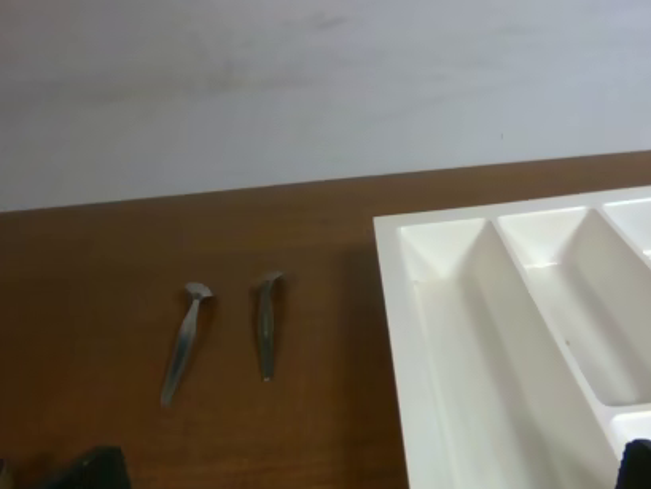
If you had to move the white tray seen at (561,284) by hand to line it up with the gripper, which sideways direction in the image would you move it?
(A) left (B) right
A

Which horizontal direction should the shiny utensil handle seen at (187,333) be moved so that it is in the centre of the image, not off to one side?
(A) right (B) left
A

